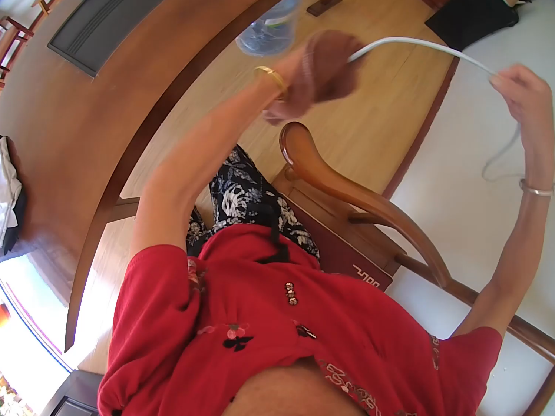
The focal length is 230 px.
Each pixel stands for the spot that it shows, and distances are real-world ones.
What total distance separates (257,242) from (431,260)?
0.341 meters

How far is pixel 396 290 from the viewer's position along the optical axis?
59.4 centimetres

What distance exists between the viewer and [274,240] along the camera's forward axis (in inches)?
15.52

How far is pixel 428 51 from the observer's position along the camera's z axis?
0.980 meters

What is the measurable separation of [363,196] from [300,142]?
12.5 centimetres

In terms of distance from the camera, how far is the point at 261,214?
0.481 m

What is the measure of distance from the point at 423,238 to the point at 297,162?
270mm

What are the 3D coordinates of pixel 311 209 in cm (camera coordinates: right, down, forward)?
(8.7, 0.3, 58.3)

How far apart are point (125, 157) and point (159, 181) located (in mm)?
186

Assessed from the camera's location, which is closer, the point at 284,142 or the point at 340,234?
the point at 284,142

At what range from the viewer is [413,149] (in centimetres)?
99.1

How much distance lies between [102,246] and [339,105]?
3.400 ft

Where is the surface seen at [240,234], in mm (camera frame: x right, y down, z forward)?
(-65, 46, 399)

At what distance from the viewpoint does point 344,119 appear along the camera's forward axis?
0.989 meters

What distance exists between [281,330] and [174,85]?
38.3 centimetres

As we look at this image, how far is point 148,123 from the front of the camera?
0.327 m

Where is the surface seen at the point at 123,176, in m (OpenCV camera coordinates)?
(-0.280, -0.059, 0.347)

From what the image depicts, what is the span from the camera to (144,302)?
0.490 ft

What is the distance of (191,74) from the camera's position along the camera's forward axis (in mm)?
336
